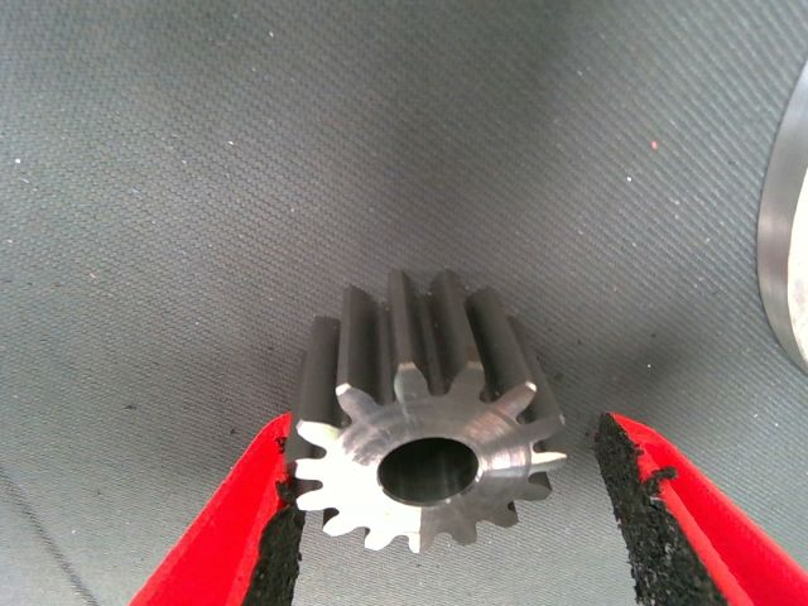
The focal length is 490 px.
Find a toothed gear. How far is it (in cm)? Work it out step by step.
Pixel: (424, 410)
Edges: (293, 412), (559, 412)
Size in the image = 559 - 293 = 266 px
Physical size ~ 3.9 cm
Depth = focal length * physical size / size in the image = 490 * 3.9 / 266 = 7.2 cm
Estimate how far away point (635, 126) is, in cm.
7.2
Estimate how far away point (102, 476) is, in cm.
10.2
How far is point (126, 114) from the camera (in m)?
0.065
